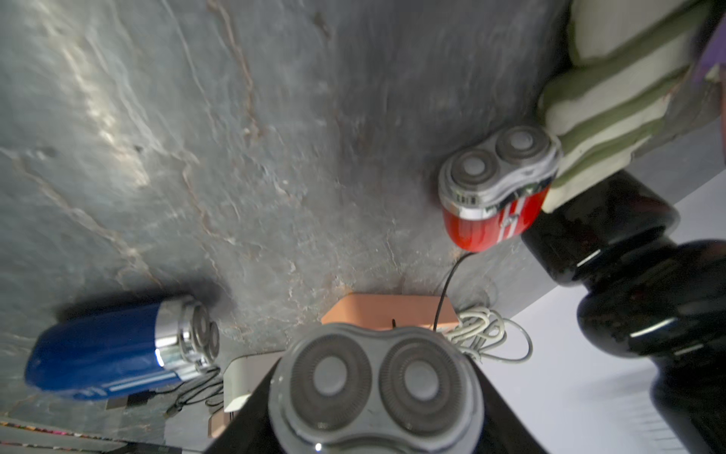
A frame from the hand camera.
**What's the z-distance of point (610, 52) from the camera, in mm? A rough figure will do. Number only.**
97

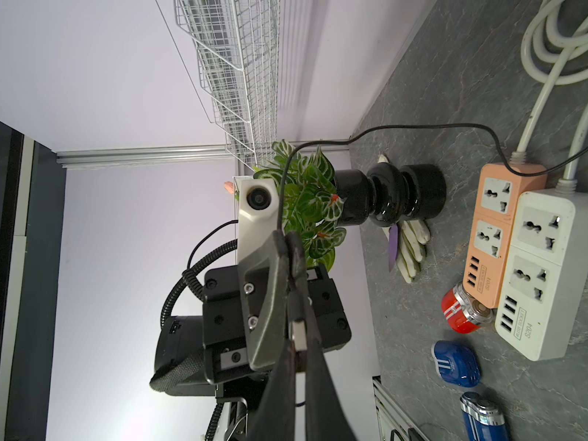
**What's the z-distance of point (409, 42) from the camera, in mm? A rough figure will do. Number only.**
457

